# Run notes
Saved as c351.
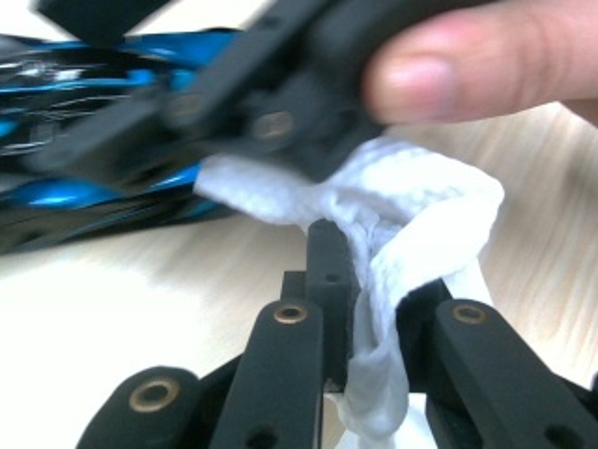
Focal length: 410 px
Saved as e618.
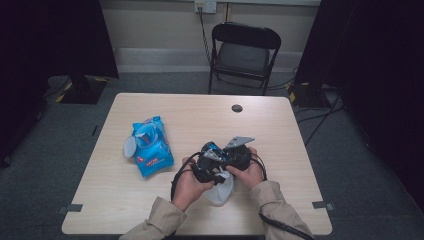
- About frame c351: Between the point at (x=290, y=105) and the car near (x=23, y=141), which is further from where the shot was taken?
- The car near (x=23, y=141).
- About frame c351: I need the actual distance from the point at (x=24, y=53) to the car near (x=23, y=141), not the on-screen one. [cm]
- About 3.1 cm.
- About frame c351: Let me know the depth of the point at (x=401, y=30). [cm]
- About 7.0 cm.
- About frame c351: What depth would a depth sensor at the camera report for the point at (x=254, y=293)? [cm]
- About 13.9 cm.
